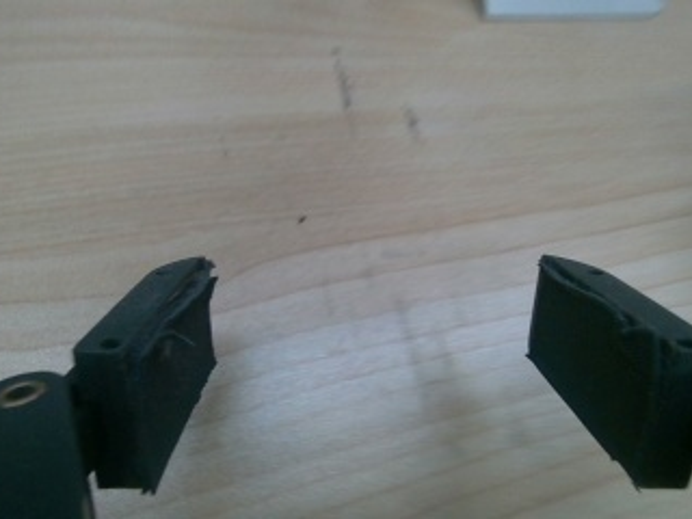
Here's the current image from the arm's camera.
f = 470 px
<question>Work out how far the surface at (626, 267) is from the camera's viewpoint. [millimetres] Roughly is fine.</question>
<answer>153 millimetres</answer>
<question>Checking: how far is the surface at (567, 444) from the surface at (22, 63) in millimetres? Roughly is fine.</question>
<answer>212 millimetres</answer>
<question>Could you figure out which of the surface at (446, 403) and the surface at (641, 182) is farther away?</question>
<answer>the surface at (641, 182)</answer>
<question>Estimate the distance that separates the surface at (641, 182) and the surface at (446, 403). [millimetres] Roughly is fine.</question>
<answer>111 millimetres</answer>
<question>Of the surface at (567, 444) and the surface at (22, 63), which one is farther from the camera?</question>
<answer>the surface at (22, 63)</answer>
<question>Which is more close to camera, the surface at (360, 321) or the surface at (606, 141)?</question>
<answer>the surface at (360, 321)</answer>
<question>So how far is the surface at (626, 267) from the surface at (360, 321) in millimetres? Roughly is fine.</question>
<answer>89 millimetres</answer>
